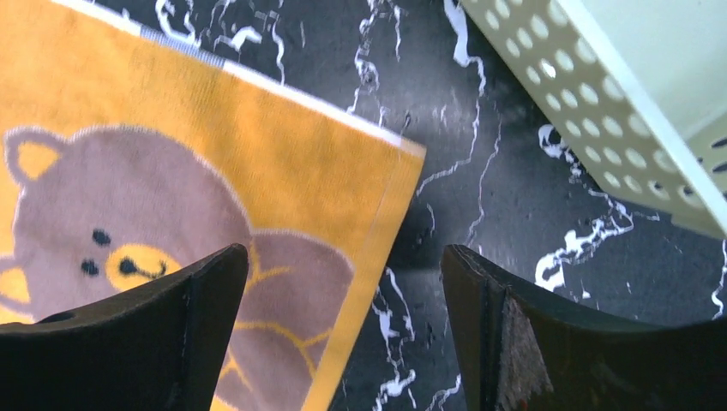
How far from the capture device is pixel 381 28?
183mm

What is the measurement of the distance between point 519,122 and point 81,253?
0.251 meters

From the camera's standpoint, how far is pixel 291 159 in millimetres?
195

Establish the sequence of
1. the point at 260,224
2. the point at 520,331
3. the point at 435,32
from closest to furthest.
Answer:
the point at 520,331, the point at 435,32, the point at 260,224

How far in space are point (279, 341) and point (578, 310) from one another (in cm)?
17.2

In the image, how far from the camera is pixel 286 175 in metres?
0.197

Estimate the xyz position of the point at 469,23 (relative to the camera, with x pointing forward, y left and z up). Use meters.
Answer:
(0.180, -0.051, 0.091)

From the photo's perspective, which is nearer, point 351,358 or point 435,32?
point 435,32

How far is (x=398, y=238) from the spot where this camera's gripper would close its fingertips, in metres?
0.057

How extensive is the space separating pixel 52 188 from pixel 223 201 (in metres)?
0.097

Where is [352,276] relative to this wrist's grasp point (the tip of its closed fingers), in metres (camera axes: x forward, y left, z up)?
(0.056, -0.002, -0.020)

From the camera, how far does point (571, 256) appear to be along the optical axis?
196mm

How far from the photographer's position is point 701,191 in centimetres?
10.7

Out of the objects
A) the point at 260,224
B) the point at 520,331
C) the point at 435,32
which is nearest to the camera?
the point at 520,331

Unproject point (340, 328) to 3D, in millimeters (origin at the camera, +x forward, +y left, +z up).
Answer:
(210, 13, -67)

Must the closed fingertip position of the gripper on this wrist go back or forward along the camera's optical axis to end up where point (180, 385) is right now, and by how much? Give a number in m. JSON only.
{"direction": "back", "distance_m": 0.057}

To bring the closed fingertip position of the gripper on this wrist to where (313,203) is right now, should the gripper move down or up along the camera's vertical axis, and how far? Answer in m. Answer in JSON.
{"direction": "up", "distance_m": 0.020}

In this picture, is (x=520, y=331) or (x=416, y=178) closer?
(x=520, y=331)

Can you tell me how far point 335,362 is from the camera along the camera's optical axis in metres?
0.213

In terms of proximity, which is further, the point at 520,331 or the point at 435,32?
the point at 435,32

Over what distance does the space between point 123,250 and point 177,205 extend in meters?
0.043

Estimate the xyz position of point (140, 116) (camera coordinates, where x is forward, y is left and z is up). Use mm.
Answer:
(196, 119, 49)

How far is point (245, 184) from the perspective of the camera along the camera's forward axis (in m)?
0.199

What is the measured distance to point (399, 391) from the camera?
215 mm

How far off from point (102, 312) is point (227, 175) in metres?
0.127

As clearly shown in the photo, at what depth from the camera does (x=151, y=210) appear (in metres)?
0.204

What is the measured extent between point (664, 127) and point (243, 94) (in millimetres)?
175
